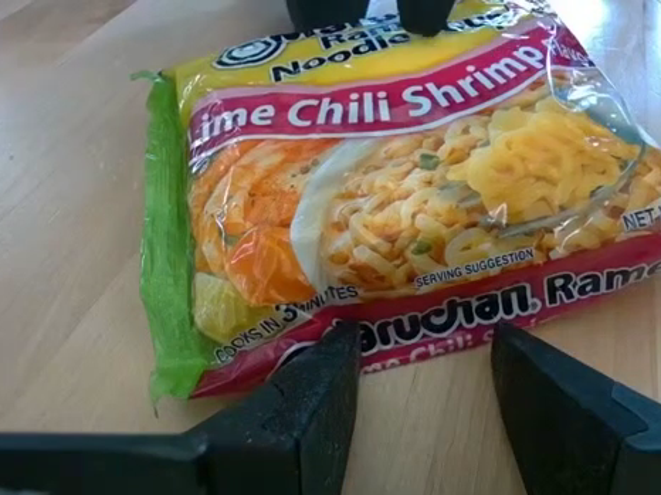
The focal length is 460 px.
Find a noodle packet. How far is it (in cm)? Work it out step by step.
Location: (416, 185)
Edges: (143, 236), (653, 142)
Span in the image = √((653 - 143)² + (236 - 142)²) = 519 px
Real span ≈ 12.4 cm
Depth = focal length · real span / span in the image = 460 · 12.4 / 519 = 11.0 cm
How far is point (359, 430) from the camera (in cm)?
9.5
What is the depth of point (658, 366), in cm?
10.1
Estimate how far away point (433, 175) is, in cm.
10.1
